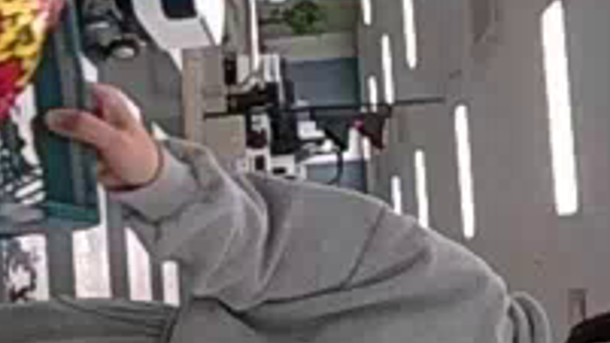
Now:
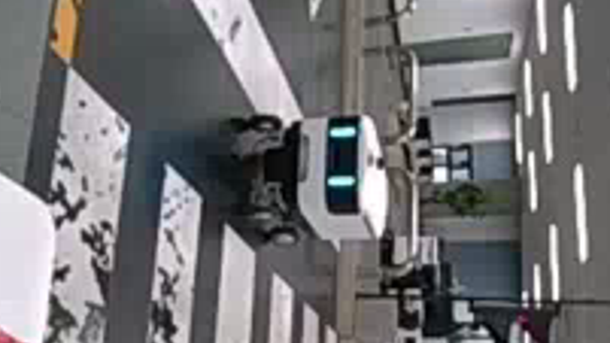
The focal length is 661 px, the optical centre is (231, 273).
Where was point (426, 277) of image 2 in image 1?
[270, 95]
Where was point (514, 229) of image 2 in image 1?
[351, 45]
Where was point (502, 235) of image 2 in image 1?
[340, 52]
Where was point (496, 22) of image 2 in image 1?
out of view
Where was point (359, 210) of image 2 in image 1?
[196, 14]
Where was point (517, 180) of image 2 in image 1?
out of view
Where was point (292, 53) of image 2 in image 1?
out of view
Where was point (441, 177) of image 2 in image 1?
out of view
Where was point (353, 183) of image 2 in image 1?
out of view
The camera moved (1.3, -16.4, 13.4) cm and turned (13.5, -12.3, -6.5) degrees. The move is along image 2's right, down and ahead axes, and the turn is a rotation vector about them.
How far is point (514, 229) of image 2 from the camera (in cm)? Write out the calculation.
In image 1: (351, 45)
Lens distortion: small
Without the rotation = (351, 45) rotated by (-13.5, 12.3, 6.5) degrees = (513, 223)
Disparity in y = 223 - 229 = -6 px, too small to triangulate
Depth ~ 1268.4 cm
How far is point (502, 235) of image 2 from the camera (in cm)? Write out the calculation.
In image 1: (340, 52)
Lens distortion: small
Without the rotation = (340, 52) rotated by (-13.5, 12.3, 6.5) degrees = (501, 229)
Disparity in y = 229 - 235 = -6 px, too small to triangulate
Depth ~ 1273.1 cm
